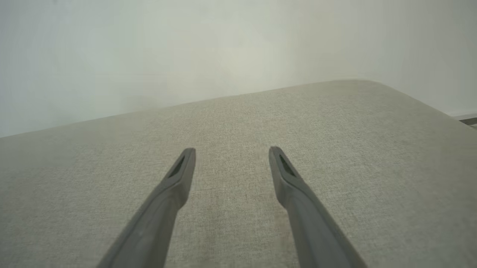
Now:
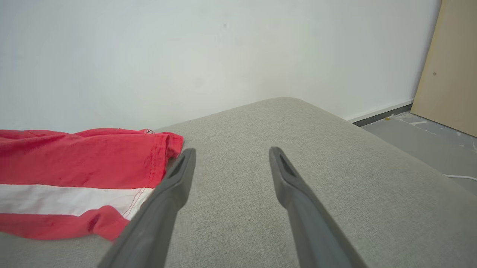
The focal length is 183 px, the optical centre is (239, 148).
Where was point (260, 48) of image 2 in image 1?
[337, 11]
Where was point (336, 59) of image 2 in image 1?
[434, 38]
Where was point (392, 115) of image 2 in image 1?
out of view
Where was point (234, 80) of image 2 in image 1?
[295, 51]
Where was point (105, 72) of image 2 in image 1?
[145, 28]
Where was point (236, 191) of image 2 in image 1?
hidden
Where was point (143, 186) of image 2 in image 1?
hidden
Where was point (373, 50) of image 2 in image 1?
out of view
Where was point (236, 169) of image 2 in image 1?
[318, 183]
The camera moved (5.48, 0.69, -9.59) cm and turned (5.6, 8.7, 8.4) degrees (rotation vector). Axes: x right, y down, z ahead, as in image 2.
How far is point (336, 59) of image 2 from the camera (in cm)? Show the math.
Same point in image 1: (434, 38)
Lens distortion: too large to triangulate
Estimated depth: about 68.5 cm
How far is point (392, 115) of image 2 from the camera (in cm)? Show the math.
Same point in image 1: out of view, so can't triangulate
Estimated depth: about 89.6 cm
